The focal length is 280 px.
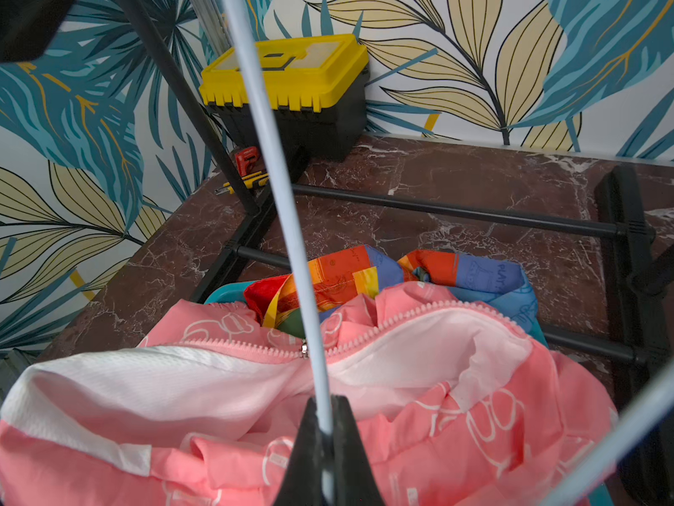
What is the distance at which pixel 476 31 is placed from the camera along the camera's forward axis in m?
0.476

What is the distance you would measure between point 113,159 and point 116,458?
624 mm

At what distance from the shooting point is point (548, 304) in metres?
0.375

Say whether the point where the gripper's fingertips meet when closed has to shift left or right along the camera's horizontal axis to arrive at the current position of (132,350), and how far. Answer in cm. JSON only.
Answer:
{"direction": "left", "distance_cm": 11.3}

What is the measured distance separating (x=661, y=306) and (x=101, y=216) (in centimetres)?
89.2

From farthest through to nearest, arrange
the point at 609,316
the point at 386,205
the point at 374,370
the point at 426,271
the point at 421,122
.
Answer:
the point at 421,122 > the point at 386,205 > the point at 609,316 > the point at 426,271 > the point at 374,370

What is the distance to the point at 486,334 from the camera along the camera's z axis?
0.190 meters

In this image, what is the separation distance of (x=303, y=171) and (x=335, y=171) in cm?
7.4

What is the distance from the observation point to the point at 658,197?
42.6 cm

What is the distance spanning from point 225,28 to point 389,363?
0.823 metres

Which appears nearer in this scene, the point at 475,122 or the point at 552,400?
the point at 552,400

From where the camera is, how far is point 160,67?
0.341 metres

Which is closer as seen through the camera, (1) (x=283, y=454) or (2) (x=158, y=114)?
(1) (x=283, y=454)

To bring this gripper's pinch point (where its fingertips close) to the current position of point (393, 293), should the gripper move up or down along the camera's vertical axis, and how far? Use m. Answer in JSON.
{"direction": "up", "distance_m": 0.020}

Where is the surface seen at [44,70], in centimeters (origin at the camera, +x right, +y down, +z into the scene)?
(-49.2, -28.5, 45.2)

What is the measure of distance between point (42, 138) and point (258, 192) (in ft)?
1.237

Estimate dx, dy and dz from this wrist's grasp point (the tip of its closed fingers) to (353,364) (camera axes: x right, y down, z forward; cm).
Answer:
(1.3, 1.6, 8.4)

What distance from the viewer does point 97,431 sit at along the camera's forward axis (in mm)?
153

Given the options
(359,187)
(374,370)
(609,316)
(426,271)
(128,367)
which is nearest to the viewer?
(128,367)

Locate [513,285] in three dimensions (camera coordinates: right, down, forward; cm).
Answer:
(15.7, 2.6, 26.0)

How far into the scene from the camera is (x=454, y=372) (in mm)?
201

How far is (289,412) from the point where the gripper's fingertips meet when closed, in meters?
0.153

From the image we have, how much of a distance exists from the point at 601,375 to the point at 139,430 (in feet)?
1.428

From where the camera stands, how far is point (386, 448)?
167 mm

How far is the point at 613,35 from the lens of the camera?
41.0 cm

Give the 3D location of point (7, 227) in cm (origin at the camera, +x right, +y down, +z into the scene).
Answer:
(-56.6, -4.1, 46.3)

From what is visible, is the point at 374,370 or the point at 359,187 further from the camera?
the point at 359,187
